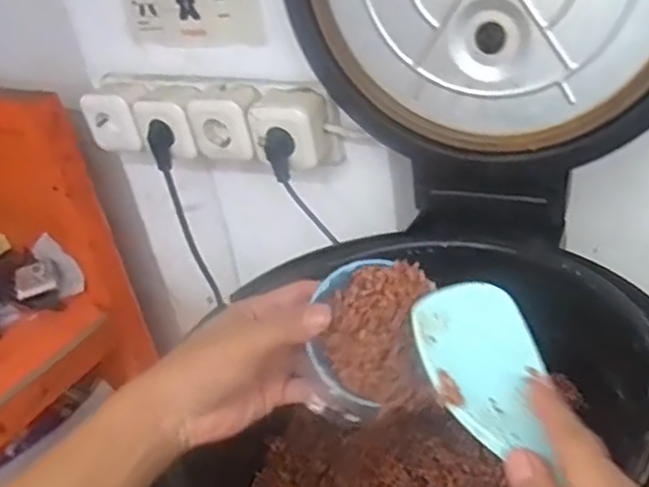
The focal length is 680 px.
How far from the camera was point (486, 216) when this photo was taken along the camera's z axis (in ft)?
2.243

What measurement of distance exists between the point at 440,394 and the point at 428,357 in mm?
20

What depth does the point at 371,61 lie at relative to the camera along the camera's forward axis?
683 millimetres

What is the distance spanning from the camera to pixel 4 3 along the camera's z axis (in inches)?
58.68

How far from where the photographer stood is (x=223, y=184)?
3.263ft

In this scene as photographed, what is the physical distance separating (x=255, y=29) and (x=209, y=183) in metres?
0.268

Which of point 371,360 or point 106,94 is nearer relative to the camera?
point 371,360

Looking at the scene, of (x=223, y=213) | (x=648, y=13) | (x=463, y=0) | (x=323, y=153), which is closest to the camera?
(x=648, y=13)

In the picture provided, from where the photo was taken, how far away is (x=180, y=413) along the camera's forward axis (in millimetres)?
427

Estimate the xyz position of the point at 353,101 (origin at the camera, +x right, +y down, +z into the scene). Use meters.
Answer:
(0.033, -0.150, 0.711)

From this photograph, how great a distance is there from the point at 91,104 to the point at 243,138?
0.245 meters

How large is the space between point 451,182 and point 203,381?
368 mm

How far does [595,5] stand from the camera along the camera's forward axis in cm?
57.6

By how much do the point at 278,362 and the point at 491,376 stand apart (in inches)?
6.21

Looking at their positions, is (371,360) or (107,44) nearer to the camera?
(371,360)

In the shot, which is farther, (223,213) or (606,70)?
(223,213)

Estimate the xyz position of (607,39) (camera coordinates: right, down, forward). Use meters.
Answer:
(0.253, -0.181, 0.581)

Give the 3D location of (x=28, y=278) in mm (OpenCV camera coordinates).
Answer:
(-565, 67, 1366)

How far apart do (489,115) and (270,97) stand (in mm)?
279

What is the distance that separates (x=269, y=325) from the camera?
422mm

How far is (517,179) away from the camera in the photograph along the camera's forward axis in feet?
2.161

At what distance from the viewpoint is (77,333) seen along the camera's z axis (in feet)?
4.216

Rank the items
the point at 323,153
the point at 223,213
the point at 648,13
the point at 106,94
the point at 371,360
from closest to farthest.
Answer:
1. the point at 371,360
2. the point at 648,13
3. the point at 323,153
4. the point at 106,94
5. the point at 223,213
